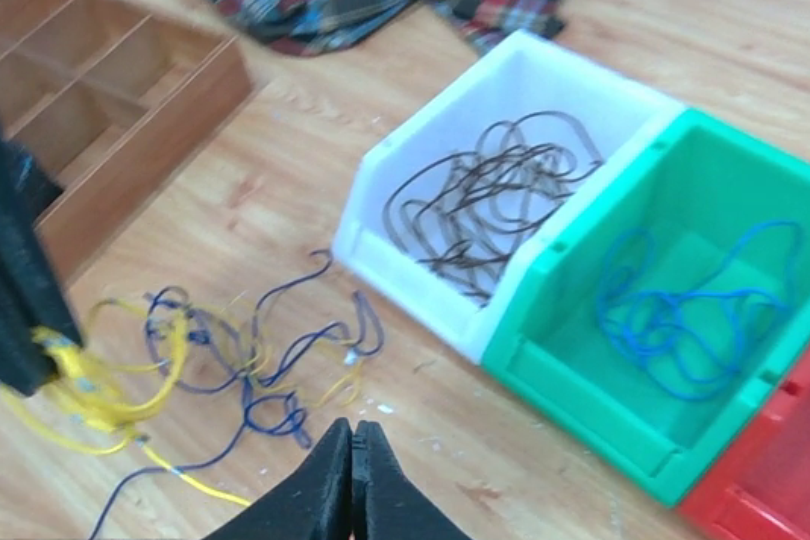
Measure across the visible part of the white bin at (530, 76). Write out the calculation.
Physical size ≈ 18.9 cm
Edge pixels: (389, 298), (585, 58)
Size in the image = √((585 − 389)² + (298 − 58)²) = 310 px
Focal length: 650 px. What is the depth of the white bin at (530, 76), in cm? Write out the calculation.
Depth = focal length × physical size / size in the image = 650 × 18.9 / 310 = 39.6 cm
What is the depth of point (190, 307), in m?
0.44
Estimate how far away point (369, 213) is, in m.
0.39
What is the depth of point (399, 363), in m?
0.40
